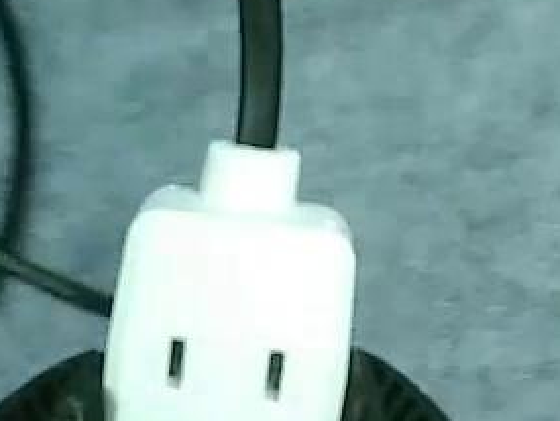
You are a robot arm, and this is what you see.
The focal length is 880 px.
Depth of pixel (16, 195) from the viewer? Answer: 16.0 centimetres
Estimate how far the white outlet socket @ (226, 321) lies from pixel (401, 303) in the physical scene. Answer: 6.9 centimetres
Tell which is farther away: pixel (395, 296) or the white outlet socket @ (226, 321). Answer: Pixel (395, 296)
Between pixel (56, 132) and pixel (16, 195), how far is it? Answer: 1.5 centimetres
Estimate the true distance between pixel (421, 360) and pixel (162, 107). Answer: 7.2 centimetres
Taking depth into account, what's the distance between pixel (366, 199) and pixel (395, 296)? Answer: 2.1 centimetres
